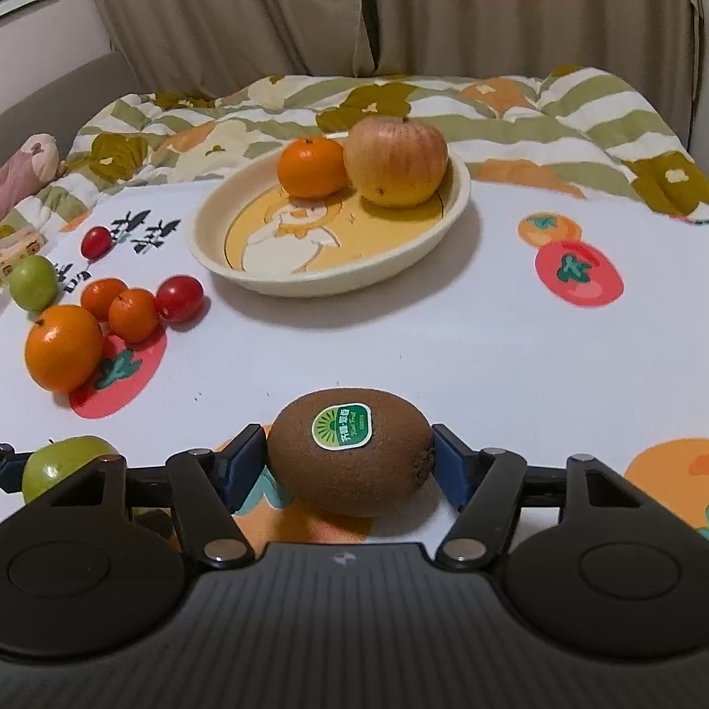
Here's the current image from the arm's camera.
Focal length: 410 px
Hey, how wide's the fuzzy brown kiwi (inches)? Reply in plain English.
Maybe 2.1 inches.
Can you tell how far the fuzzy brown kiwi is from the camera (inches)? Reply in plain English.
It's 4.5 inches away.
